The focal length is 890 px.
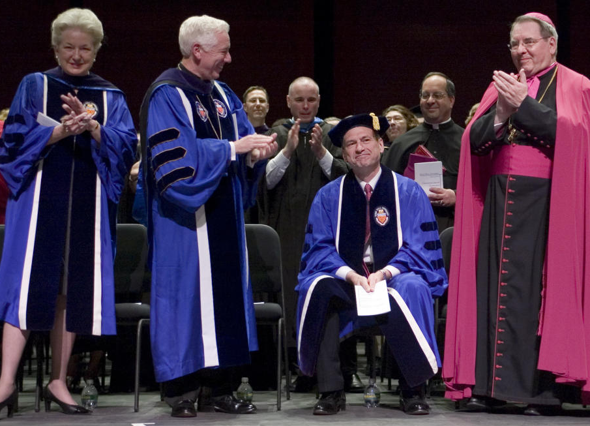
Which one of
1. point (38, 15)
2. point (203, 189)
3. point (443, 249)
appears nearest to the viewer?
point (203, 189)

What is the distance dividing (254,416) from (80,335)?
1.57 metres

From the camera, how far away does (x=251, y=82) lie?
31.5 feet

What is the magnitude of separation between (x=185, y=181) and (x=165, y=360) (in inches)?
36.2

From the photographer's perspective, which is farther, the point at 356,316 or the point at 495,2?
the point at 495,2

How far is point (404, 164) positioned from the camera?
637 centimetres

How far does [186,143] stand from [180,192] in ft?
0.83

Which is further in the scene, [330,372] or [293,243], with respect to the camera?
[293,243]

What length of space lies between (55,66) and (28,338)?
201 inches

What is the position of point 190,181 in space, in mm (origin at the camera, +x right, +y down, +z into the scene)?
(-537, -160, 4545)

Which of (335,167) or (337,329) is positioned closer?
(337,329)

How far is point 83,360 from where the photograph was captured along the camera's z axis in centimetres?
687

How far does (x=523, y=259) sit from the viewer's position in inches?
185

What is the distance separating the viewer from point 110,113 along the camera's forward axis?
190 inches

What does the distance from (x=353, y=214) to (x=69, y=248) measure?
1.58m

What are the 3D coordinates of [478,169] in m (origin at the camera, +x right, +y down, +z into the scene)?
(1.04, -0.24, 5.00)

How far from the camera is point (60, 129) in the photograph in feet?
14.9

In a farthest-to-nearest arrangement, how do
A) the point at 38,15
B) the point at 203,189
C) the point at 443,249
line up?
1. the point at 38,15
2. the point at 443,249
3. the point at 203,189

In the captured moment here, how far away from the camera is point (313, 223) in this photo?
5.11m

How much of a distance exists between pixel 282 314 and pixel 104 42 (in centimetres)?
187

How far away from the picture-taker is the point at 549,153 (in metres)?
4.73

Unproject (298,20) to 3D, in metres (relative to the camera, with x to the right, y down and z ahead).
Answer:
(0.04, -2.07, 9.54)

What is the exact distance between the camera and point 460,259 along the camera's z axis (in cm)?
488
